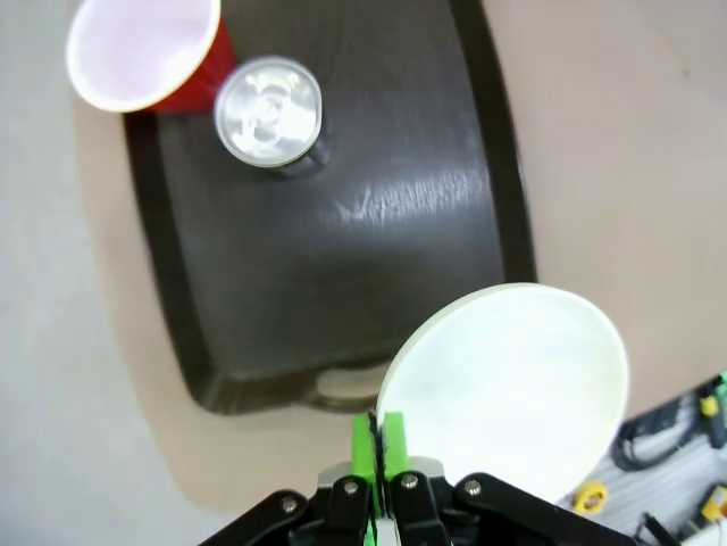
Query: Say how far the can located at 269,110 is from the spot at pixel 665,288.
Result: 38.4 centimetres
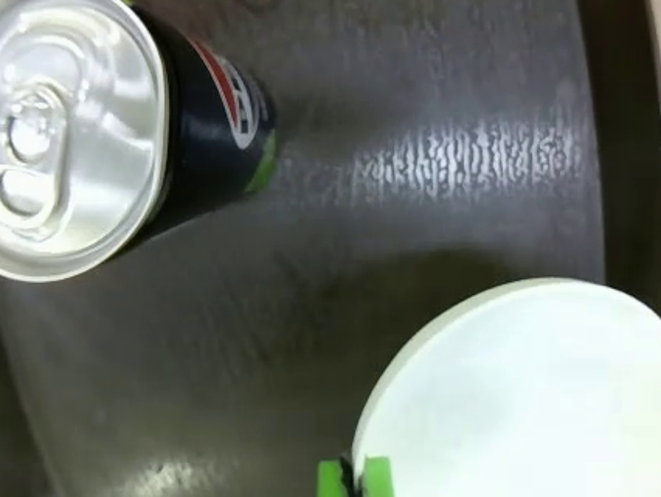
Query: Say how far the bowl located at 539,421 is from the spot at pixel 286,128.
Result: 12.7 centimetres
